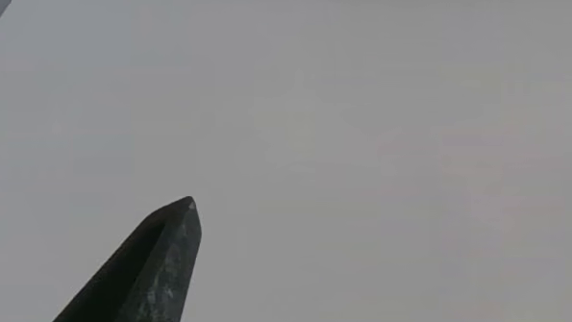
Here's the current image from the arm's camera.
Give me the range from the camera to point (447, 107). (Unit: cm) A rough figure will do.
around 28 centimetres
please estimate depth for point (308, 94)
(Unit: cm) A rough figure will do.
around 31 centimetres
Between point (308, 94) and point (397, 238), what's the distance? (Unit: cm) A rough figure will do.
around 11 centimetres
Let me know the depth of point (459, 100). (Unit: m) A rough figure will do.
around 0.28 metres
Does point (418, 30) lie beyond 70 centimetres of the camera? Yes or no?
no
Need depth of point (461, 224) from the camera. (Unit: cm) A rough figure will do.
around 22 centimetres
